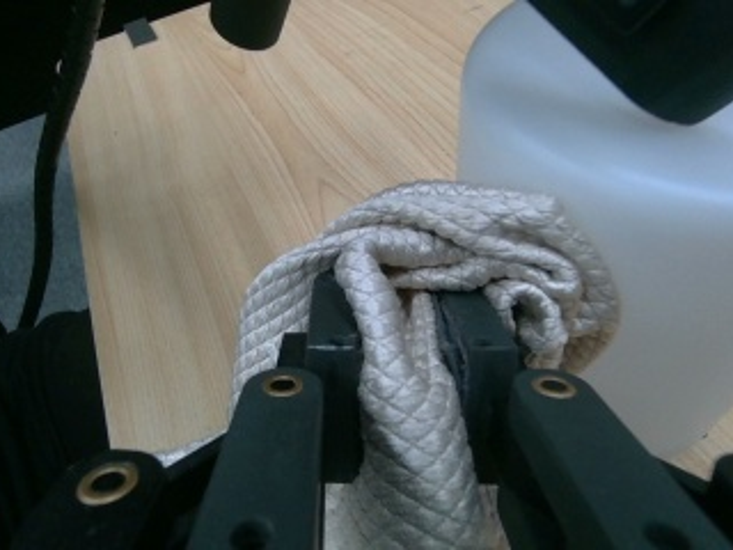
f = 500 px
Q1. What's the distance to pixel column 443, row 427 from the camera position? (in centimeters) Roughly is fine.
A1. 7

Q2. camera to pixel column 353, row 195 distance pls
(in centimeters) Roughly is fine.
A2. 25

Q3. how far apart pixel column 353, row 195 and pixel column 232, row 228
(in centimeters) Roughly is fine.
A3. 6

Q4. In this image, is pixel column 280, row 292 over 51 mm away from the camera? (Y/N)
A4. Y

